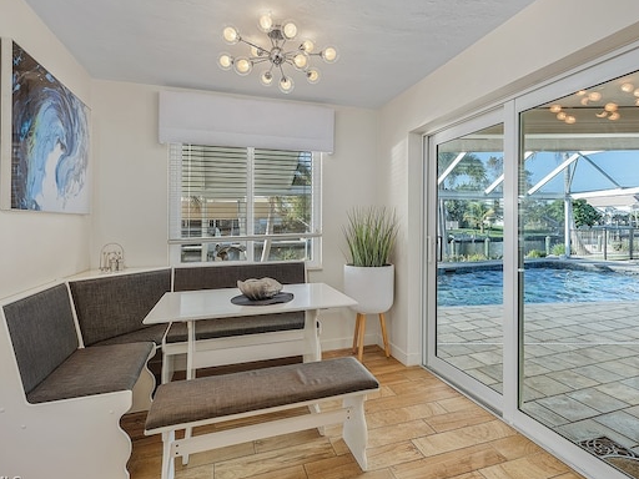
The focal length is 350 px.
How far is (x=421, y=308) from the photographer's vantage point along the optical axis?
3.17 m

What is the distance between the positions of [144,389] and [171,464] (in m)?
0.89

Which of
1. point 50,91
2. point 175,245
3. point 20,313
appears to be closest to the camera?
point 20,313

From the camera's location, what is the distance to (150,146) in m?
3.07

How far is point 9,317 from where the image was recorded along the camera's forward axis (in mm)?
1708

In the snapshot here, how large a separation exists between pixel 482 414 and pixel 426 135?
2232mm

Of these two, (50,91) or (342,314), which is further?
(342,314)

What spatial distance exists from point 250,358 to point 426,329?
5.28 feet

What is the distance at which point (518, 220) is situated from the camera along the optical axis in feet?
7.10

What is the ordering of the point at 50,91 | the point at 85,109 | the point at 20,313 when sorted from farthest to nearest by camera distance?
the point at 85,109 → the point at 50,91 → the point at 20,313

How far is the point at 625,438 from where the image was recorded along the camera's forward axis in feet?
5.44

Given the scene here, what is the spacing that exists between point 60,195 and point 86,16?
3.49 feet

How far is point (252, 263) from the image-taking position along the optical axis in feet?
10.5

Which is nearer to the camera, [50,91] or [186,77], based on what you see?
[50,91]

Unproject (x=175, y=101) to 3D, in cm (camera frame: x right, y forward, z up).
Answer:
(-120, 301, 116)

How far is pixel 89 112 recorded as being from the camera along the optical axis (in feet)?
9.10

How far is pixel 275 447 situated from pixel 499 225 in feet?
6.51

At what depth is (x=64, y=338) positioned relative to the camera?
217cm

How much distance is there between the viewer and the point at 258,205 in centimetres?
339

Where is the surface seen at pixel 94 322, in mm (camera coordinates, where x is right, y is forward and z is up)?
(-1511, 2475, -557)

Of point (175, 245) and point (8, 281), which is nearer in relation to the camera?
point (8, 281)

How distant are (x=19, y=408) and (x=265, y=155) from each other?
247cm

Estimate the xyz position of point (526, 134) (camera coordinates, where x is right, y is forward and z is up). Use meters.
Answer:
(1.28, 2.10, 0.65)
